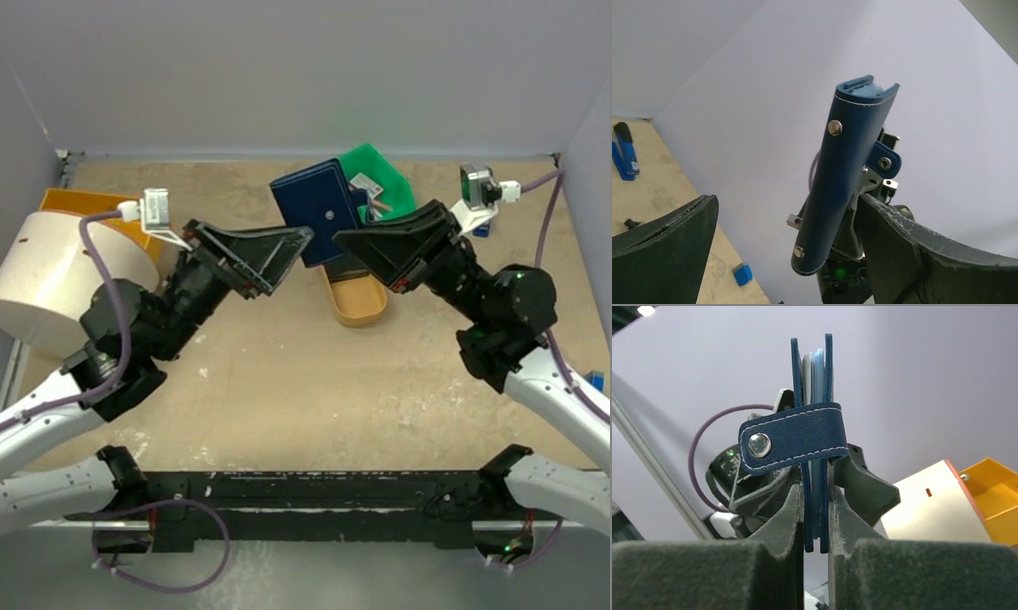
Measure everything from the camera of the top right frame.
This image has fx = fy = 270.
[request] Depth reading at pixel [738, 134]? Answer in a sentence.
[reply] The distance between the lens and pixel [738, 134] is 823 millimetres.
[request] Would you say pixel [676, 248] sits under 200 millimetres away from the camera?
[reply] yes
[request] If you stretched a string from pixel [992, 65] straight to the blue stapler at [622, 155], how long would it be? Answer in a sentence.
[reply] Measured in 3D, the distance from pixel [992, 65] to the blue stapler at [622, 155] is 944 millimetres.
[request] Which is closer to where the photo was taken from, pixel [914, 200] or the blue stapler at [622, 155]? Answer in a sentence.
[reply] In this photo, of pixel [914, 200] and the blue stapler at [622, 155], the one closer to the camera is the blue stapler at [622, 155].
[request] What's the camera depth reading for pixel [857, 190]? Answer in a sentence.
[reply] In camera coordinates, pixel [857, 190] has a depth of 219 millimetres.
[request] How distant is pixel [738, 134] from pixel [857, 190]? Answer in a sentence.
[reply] Pixel [857, 190] and pixel [738, 134] sit about 667 millimetres from each other.
